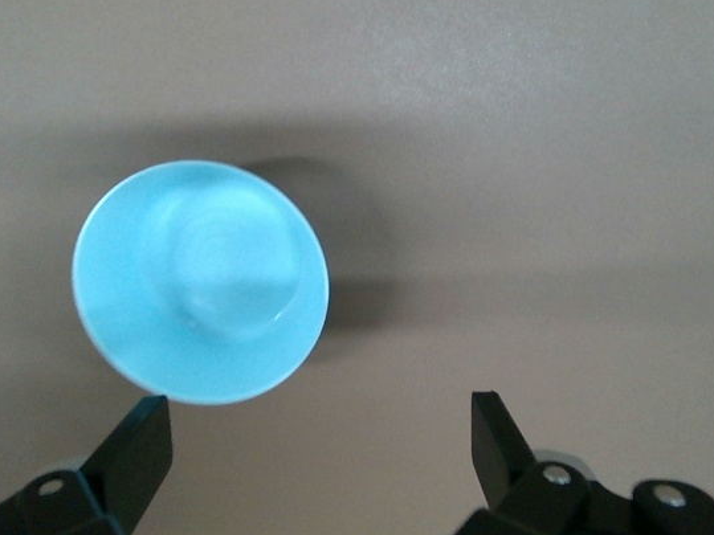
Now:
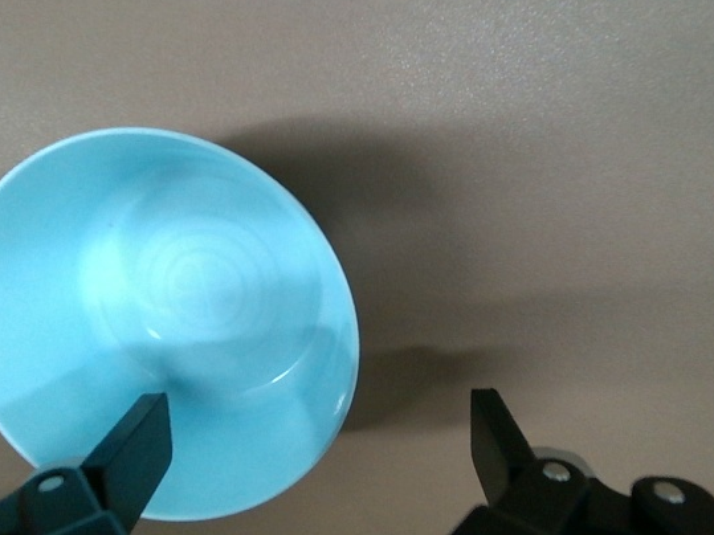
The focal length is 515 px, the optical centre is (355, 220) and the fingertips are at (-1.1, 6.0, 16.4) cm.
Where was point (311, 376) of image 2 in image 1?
[292, 321]
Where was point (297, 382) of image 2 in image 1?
[280, 323]
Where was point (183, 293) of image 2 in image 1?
[208, 260]
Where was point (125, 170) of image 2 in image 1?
[186, 177]
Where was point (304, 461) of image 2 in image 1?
[287, 368]
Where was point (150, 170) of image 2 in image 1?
[200, 177]
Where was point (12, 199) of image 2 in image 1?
[109, 205]
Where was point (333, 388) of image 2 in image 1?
[307, 327]
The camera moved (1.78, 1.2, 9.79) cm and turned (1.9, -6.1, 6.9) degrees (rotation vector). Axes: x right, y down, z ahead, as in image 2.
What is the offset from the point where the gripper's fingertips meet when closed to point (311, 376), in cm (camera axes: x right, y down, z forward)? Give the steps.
Match in image 1: (292, 321)
Lens distortion: small
With the camera's turn undone = (292, 321) rotated by (-1.9, 6.1, -6.9) degrees = (360, 342)
Disparity in x = 360 − 311 = 49 px
Pixels from centre = 360 − 355 = 5 px
Depth = (focal length × move right − pixels from centre × move ahead) / disparity = (515 × 1.78 − 5 × 9.79) / 49 = (916.7 − 48.95) / 49 = 867.75 / 49 = 17.7 cm
Right of the camera = (x − centre x) × depth / focal length = (311 − 355) × 17.7 / 515 = -1.5 cm
Down from the camera = (y − centre y) × depth / focal length = (376 − 220) × 17.7 / 515 = 5.4 cm
From the fingertips = (right, down, depth) − fingertips = (-1.5, 5.4, 17.7) − (-1.1, 6.0, 16.4) = (-0.4, -0.6, 1.3) cm
Would the fingertips close on that exact spot? maybe
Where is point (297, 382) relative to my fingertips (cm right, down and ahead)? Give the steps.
Match in image 1: (280, 323)
Lens distortion: small
With the camera's turn undone = (280, 323) rotated by (-1.9, 6.1, -6.9) degrees = (349, 345)
Disparity in x = 349 − 297 = 52 px
Pixels from centre = 349 − 355 = -6 px
Depth = (focal length × move right − pixels from centre × move ahead) / disparity = (515 × 1.78 − (-6) × 9.79) / 52 = (916.7 − (-58.74)) / 52 = 975.44 / 52 = 18.8 cm
Right of the camera = (x − centre x) × depth / focal length = (297 − 355) × 18.8 / 515 = -2.1 cm
Down from the camera = (y − centre y) × depth / focal length = (382 − 220) × 18.8 / 515 = 5.9 cm
From the fingertips = (right, down, depth) − fingertips = (-2.1, 5.9, 18.8) − (-1.1, 6.0, 16.4) = (-1.0, -0.1, 2.4) cm
Would the fingertips close on that exact spot? no
